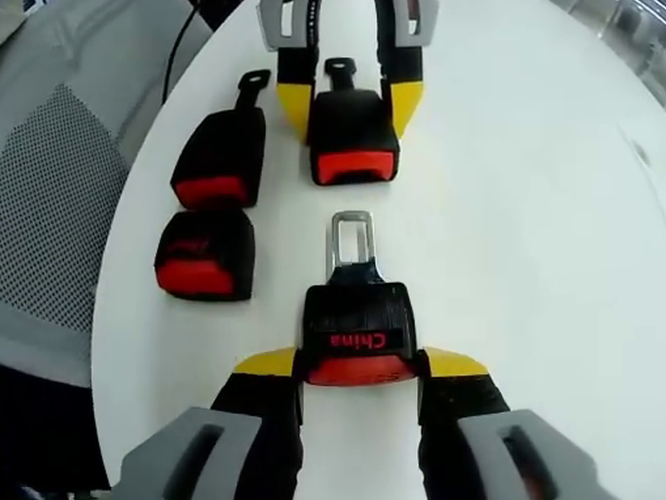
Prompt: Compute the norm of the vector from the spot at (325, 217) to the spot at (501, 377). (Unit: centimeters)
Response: 14.3

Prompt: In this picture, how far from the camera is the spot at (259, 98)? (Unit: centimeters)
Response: 21.1

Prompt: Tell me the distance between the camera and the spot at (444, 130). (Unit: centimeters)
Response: 19.5

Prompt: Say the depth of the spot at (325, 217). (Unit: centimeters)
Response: 16.6

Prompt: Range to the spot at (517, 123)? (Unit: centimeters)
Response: 19.6

